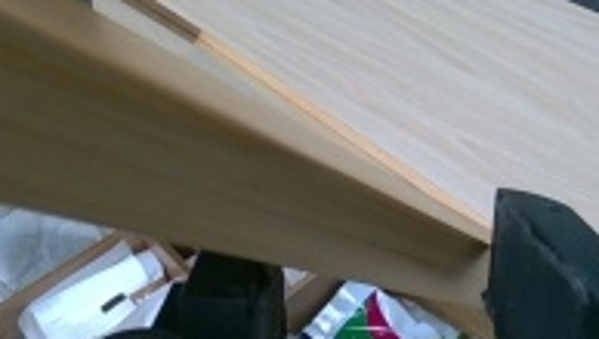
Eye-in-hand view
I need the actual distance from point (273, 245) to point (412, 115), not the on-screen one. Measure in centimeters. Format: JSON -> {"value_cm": 34.7}
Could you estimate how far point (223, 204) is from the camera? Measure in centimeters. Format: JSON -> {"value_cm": 6.4}
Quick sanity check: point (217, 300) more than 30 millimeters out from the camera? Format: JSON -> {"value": true}
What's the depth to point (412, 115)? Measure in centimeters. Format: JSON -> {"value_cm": 41.0}
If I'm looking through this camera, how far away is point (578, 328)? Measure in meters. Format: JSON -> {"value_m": 0.071}
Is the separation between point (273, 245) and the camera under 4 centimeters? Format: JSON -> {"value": false}
